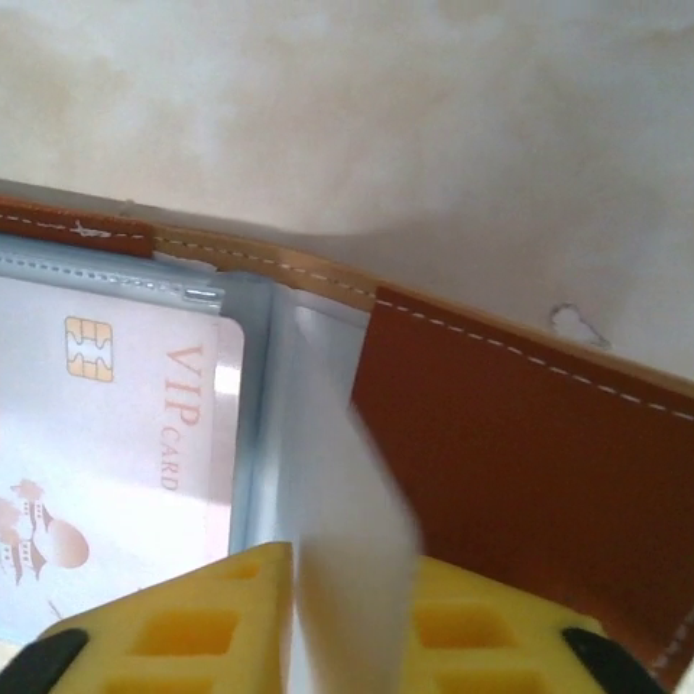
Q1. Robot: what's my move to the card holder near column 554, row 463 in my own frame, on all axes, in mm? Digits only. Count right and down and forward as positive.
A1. [+31, -25, -6]

